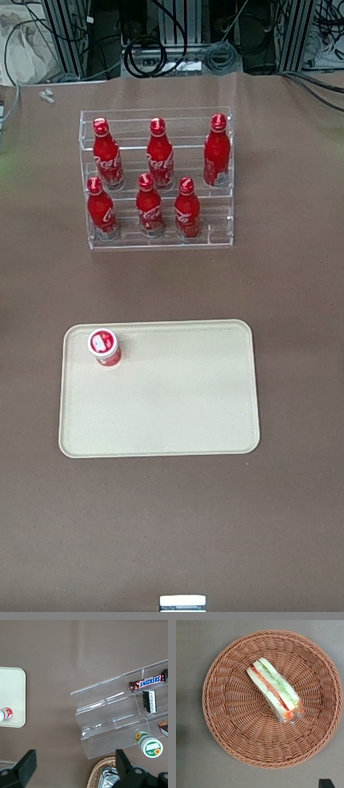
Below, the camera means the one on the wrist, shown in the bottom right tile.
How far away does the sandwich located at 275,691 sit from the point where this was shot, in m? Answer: 0.475 meters.
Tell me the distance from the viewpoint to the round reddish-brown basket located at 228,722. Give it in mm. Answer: 578 millimeters.
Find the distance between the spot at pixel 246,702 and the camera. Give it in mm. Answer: 575 millimeters.
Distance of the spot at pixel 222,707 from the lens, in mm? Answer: 572 millimeters.
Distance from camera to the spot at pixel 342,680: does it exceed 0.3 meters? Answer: Yes.
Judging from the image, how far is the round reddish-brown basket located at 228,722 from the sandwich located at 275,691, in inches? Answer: 6.2 inches.
